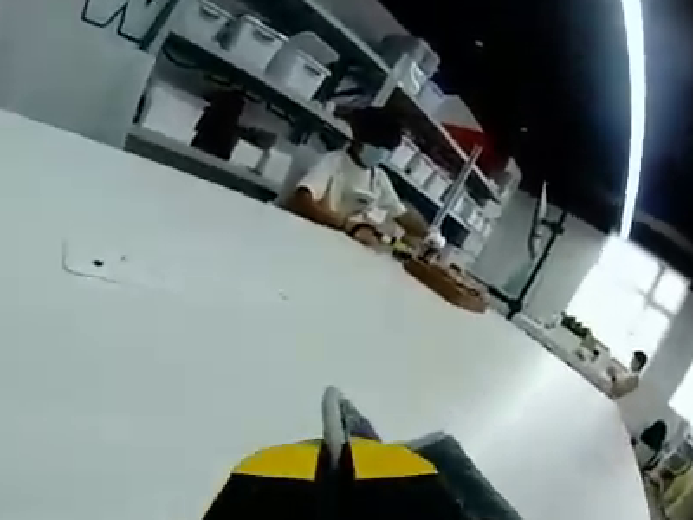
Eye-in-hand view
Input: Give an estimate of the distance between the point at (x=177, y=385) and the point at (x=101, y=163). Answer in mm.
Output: 545
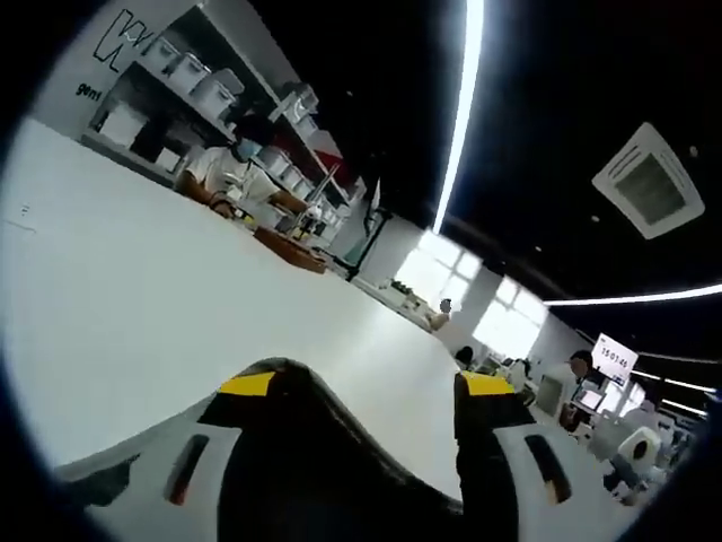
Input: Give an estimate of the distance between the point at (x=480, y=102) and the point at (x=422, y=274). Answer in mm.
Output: 4223
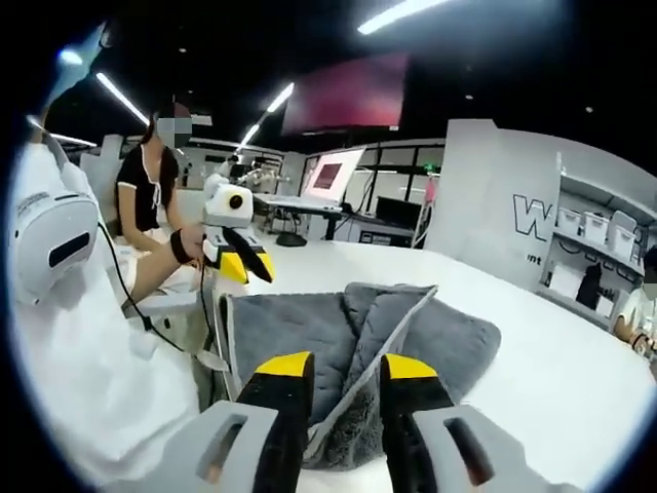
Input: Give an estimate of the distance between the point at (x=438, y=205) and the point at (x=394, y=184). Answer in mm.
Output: 1758
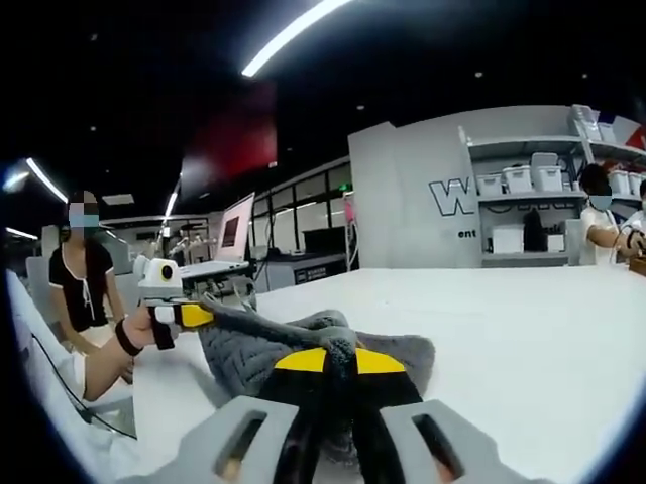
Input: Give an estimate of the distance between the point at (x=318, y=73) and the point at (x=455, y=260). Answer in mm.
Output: 2189
